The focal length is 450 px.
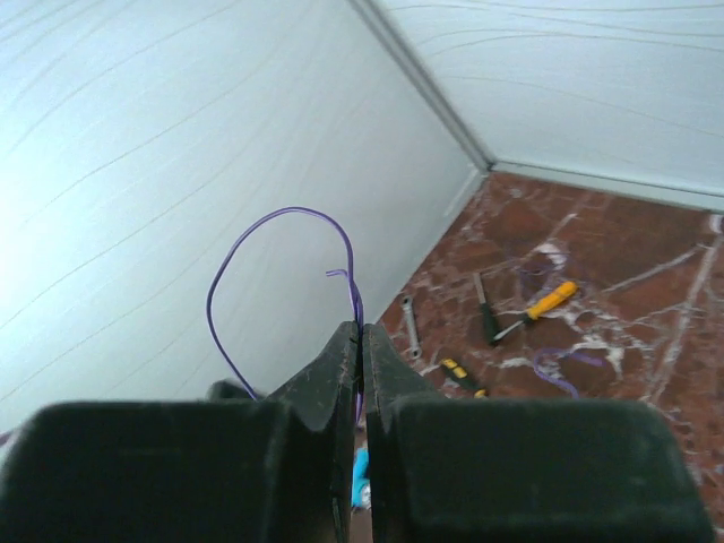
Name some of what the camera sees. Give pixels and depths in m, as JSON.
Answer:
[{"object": "wrench", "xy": [410, 324], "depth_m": 0.795}, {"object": "orange-handled screwdriver", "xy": [545, 301], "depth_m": 0.624}]

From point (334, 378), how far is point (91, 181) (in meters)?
0.664

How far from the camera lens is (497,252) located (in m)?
0.751

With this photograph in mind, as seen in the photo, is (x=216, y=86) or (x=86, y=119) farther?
(x=216, y=86)

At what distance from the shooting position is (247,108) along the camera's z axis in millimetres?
683

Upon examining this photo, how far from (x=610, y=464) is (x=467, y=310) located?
0.712 m

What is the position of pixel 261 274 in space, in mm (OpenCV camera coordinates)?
(-181, -1, 781)

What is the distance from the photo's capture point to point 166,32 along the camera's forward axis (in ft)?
1.982

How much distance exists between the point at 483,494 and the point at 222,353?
803 mm

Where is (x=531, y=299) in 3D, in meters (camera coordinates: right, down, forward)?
(0.247, 0.036, 0.659)

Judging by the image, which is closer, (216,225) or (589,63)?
(589,63)

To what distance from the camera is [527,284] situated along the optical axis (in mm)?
677

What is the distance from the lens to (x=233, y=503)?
33mm

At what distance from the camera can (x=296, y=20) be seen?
675 mm

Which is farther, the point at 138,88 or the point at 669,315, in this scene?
the point at 138,88

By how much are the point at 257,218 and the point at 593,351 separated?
0.541 m

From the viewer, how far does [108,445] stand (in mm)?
36

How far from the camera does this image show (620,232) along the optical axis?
0.617 metres
